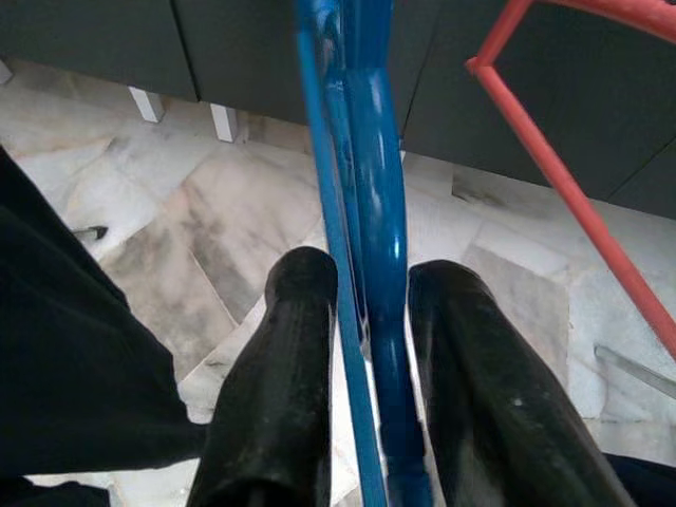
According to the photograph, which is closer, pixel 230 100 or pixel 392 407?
pixel 392 407

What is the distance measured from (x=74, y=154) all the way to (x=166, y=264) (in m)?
0.380

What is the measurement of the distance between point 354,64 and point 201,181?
3.152 ft

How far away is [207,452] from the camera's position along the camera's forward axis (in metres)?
0.056

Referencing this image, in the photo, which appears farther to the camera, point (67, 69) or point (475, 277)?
point (67, 69)

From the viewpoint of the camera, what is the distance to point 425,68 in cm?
62.7

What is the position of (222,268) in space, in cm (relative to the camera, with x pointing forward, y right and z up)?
(89.5, -25.3, -2.6)

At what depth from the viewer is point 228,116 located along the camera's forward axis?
3.186 ft

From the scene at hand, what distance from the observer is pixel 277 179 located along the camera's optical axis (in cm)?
100.5

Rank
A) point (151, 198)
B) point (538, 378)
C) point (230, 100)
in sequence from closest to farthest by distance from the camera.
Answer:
point (538, 378) → point (230, 100) → point (151, 198)

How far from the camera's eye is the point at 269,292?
8.6cm

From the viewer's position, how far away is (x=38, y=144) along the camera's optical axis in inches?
39.49

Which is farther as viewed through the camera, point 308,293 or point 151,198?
point 151,198

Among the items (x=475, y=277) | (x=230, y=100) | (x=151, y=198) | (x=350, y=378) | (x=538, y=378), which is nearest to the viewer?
(x=538, y=378)

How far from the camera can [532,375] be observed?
0.200 feet

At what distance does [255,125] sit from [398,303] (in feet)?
3.472

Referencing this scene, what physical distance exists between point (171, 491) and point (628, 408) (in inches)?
33.86

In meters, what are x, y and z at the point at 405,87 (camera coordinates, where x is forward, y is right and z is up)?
(0.668, 0.095, 0.264)

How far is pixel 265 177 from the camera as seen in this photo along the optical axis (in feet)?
3.294

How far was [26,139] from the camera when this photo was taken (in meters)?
1.006

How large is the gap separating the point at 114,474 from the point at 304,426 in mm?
841

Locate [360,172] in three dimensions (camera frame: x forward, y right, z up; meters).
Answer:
(0.094, 0.004, 0.018)

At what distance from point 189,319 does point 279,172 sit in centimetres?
39.4
